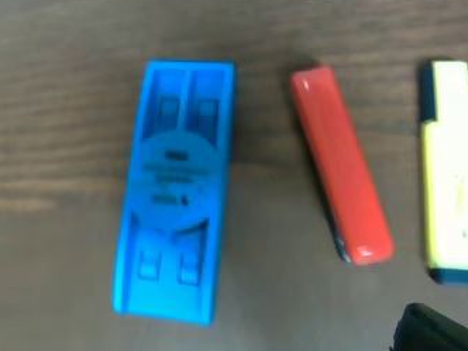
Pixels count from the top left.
Looking at this frame, should the TCP go left to align with the spot seen at <343, 165>? Write 1 for yes and 0 for no.
0
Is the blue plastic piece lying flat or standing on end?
Lying flat.
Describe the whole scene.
A few small objects are spread out on a brown wooden surface. On the left is a bright blue rectangular plastic piece with a round middle, next to it is a slim red item lying at a slant, and at the right edge is a yellow item with dark ends, partly cut off. A black shape pokes in at the bottom right corner.
The spot seen at <454, 174> sideways from the fingers: how far (centimetres)? Leave out the unit. Positive means right.
13.8
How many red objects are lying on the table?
Just one.
